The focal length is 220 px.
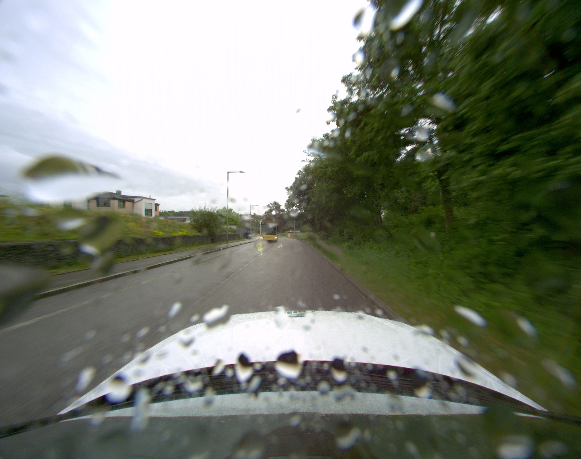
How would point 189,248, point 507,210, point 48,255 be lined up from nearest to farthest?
point 507,210, point 48,255, point 189,248

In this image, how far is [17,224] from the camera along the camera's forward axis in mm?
7566

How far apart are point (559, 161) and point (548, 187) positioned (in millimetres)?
535

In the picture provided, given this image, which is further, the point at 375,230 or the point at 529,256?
the point at 375,230

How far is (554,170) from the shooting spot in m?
2.55

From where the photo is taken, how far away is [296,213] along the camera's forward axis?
129ft

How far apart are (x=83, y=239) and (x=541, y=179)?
12979mm

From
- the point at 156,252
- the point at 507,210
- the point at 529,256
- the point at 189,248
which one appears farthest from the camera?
the point at 189,248

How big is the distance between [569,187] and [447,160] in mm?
2269

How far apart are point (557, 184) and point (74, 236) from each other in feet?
45.0

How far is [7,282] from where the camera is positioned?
5.76 metres

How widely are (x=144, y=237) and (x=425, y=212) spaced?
51.1 feet

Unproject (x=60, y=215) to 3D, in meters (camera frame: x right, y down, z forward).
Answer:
(-9.17, -0.48, 8.50)

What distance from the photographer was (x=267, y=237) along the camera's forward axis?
3090cm

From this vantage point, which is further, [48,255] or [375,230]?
[375,230]

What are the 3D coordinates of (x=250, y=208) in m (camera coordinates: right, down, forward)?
(-10.89, -4.85, 54.29)

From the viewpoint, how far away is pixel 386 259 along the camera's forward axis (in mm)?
7476

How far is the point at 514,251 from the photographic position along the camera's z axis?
5325mm

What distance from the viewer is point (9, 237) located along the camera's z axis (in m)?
6.76

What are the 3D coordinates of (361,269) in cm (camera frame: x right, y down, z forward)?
(223, 137, 726)

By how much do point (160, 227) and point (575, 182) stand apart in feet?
61.3

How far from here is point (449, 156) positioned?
191 inches

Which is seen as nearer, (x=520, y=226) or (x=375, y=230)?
(x=520, y=226)
